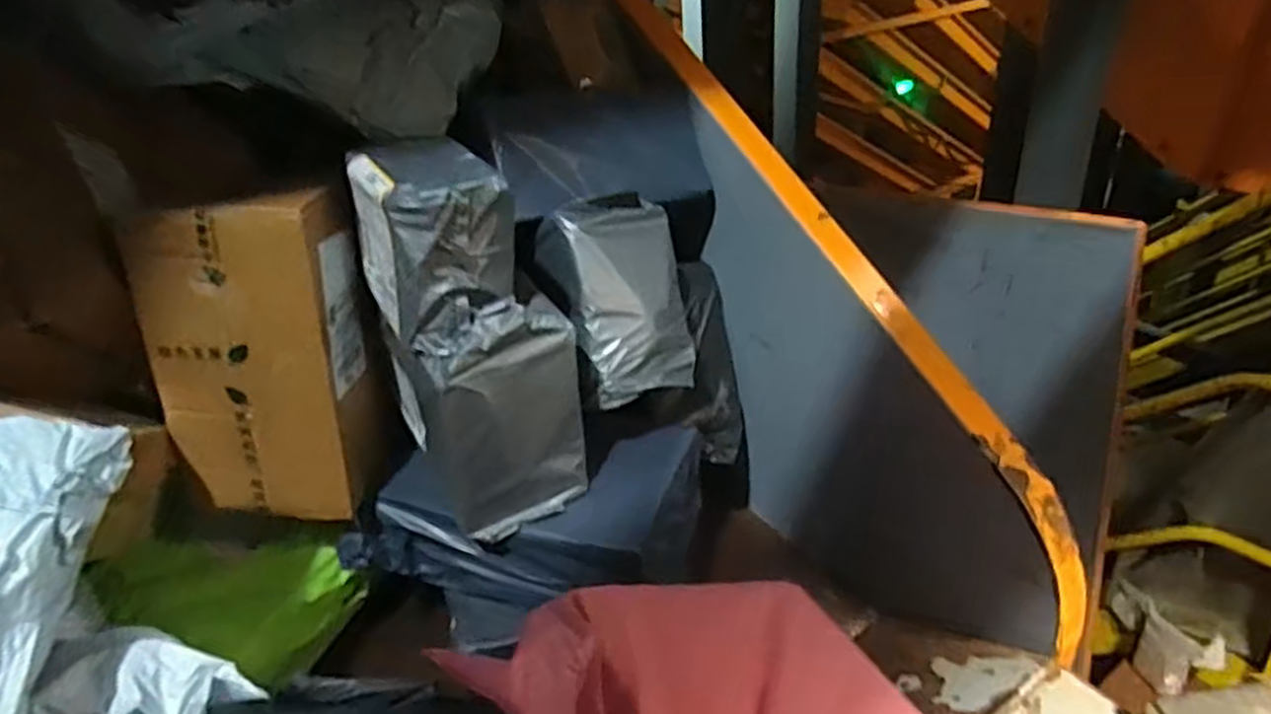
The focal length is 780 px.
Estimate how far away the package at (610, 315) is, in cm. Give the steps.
Edge pixels: (587, 199), (632, 402)
True size ~ 18.8 cm
Size in pixels = sqrt((632 - 587)**2 + (402 - 199)**2) = 208 px
Distance from the camera = focal length * true size / size in pixels = 780 * 18.8 / 208 = 70.5 cm
